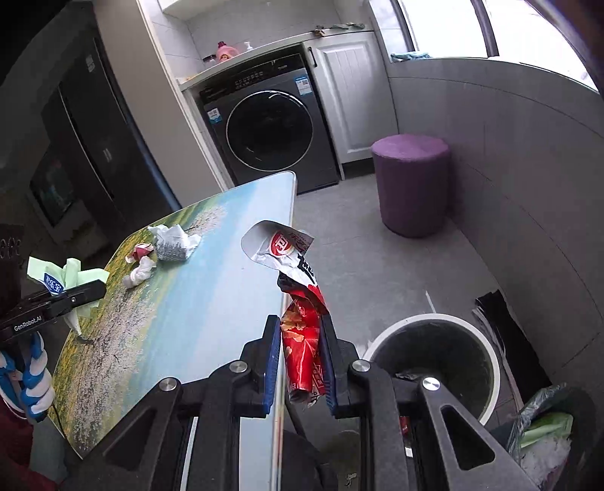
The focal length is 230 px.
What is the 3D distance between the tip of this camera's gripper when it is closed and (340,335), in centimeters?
60.0

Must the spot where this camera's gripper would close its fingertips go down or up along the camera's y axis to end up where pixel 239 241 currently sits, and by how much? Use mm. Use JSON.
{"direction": "up", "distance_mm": 69}

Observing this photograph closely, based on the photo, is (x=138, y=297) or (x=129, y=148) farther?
(x=129, y=148)

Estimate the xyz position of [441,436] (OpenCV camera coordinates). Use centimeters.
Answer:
(4.0, 4.8, 4.1)

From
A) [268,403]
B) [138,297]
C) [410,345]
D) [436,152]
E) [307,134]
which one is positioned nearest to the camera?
[268,403]

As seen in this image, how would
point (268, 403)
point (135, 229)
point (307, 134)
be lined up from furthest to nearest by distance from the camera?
point (135, 229), point (307, 134), point (268, 403)

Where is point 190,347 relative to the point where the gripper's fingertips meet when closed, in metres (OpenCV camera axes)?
(-0.119, 0.056, 0.093)

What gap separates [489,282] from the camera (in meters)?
0.601

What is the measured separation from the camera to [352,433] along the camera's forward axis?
0.449 metres

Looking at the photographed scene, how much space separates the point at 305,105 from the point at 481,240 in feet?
3.446

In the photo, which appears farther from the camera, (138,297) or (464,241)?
(464,241)

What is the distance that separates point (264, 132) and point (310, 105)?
0.964 ft

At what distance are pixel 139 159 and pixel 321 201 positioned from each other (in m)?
1.186

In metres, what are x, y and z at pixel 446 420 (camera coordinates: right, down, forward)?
(0.048, 0.051, 0.051)

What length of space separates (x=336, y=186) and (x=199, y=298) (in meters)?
1.248

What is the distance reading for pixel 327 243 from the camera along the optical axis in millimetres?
1009

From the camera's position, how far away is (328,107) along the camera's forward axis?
3.488ft

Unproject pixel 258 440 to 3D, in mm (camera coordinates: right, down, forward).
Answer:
(-30, 136, 138)

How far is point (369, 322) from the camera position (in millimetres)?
684

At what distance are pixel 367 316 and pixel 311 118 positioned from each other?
1.028 m

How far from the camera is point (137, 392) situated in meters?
0.192

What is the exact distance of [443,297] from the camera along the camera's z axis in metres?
0.645

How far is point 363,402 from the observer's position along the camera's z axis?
6.5cm

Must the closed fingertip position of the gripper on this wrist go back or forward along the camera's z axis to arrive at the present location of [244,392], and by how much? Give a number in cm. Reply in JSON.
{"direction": "back", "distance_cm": 5.8}

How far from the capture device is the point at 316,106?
1035 mm

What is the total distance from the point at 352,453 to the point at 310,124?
1.395 metres

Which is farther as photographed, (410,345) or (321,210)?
(321,210)
